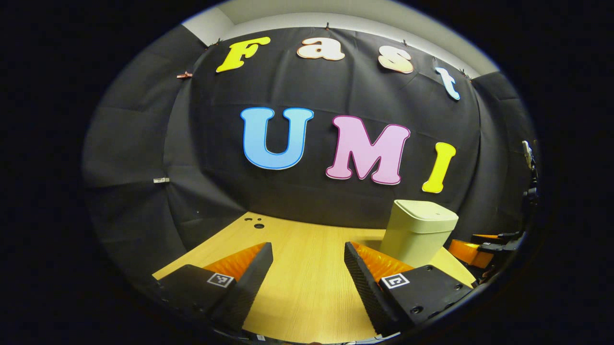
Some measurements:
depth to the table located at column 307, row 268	17.8 inches
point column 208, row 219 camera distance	28.7 inches
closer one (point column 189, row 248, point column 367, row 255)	point column 367, row 255
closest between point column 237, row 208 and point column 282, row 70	point column 282, row 70
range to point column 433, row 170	22.8 inches
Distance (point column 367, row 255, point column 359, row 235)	26.9 inches
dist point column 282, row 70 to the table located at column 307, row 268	38.4 inches
